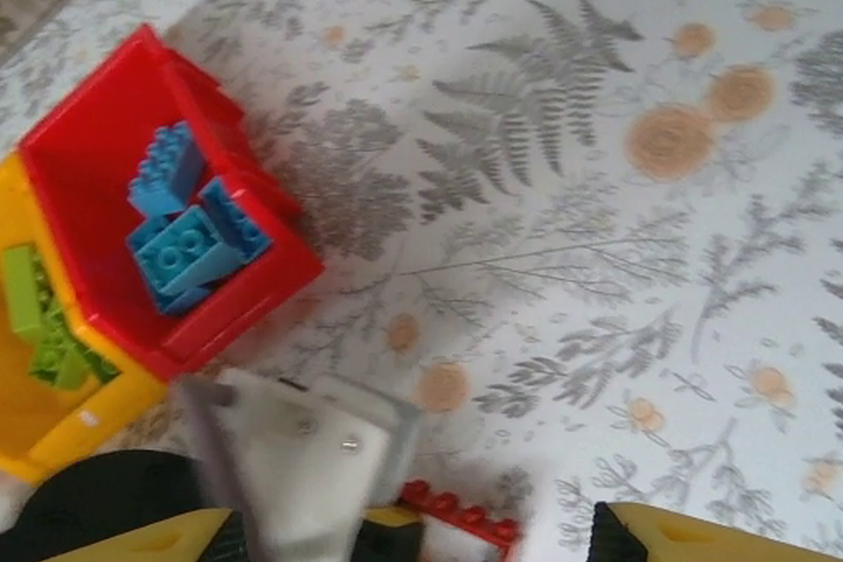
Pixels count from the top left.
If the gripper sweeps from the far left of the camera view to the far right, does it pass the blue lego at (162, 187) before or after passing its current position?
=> Before
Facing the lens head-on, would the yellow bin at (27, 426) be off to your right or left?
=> Right
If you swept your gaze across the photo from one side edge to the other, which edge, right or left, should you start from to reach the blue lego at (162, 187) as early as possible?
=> Left
